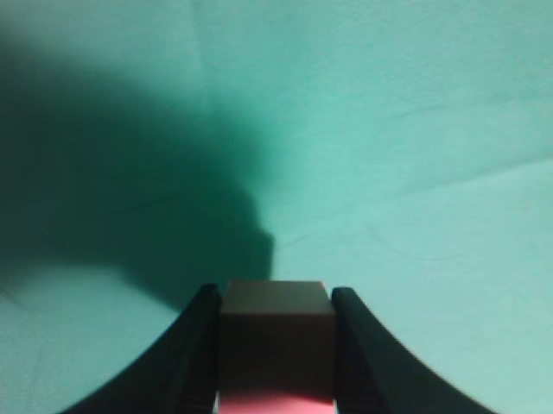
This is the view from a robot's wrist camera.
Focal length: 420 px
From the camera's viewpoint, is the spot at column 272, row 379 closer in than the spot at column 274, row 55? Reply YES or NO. YES
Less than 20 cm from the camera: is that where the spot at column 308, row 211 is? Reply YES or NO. YES
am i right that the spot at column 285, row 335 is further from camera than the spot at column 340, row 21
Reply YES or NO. NO
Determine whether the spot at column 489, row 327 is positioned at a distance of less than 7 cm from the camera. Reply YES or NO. NO
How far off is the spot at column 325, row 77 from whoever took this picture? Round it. around 15 cm
